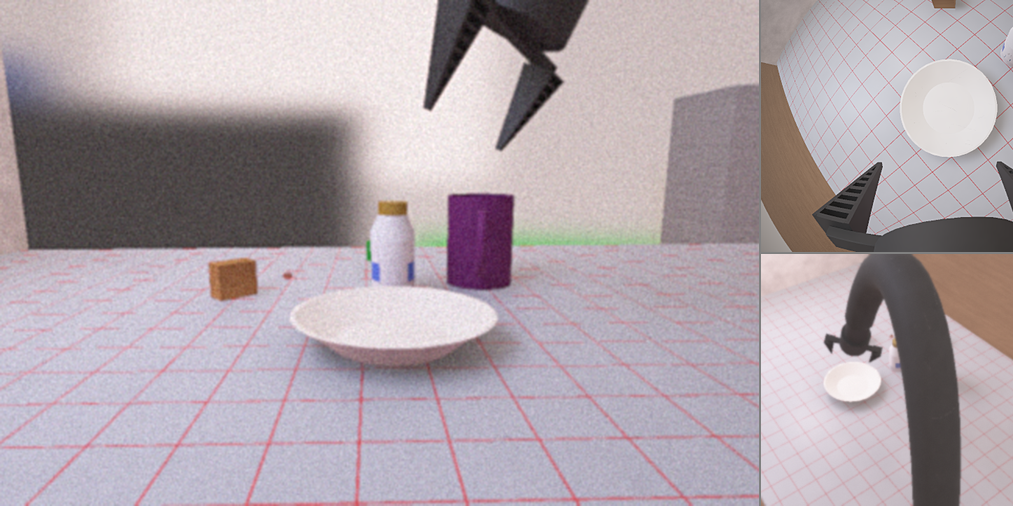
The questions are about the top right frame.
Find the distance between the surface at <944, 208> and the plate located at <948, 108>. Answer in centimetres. 17.7cm
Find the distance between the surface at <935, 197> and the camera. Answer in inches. 10.2in
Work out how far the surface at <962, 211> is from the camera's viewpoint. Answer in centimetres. 23.8cm
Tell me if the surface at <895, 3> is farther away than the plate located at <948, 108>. Yep
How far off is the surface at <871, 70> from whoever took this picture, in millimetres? 309mm
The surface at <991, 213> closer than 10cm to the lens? Nope
